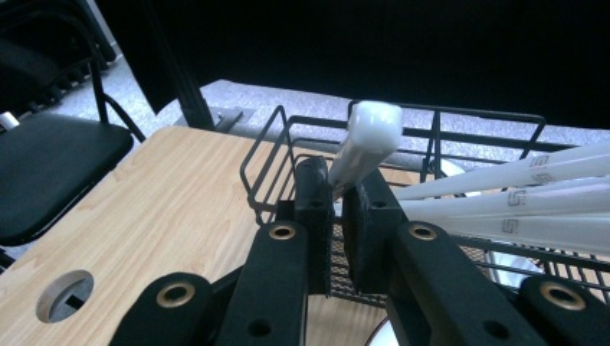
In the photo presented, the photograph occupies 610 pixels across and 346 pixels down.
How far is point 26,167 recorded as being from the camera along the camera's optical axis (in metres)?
0.73

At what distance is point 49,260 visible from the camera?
31.9 centimetres

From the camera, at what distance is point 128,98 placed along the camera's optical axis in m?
1.79

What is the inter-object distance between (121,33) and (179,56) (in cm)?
20.7

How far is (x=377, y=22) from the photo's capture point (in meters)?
1.03

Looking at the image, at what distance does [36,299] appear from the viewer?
0.29 meters

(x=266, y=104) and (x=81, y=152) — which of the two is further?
(x=266, y=104)

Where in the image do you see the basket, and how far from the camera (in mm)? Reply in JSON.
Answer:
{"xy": [288, 123], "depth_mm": 220}

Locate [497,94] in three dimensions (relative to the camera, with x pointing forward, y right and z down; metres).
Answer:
(1.043, 0.645, -0.266)

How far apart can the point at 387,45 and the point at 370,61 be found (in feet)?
0.28

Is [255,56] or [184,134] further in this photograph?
[255,56]

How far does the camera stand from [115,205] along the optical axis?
0.36m

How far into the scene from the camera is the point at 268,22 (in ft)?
3.86

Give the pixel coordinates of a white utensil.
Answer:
(366, 142)

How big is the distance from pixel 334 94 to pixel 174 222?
106.1cm

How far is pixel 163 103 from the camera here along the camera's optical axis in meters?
1.36

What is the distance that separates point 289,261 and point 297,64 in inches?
50.57

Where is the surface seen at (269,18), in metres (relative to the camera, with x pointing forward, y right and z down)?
(1.162, -0.132, -0.580)

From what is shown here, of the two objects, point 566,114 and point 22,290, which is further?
point 566,114
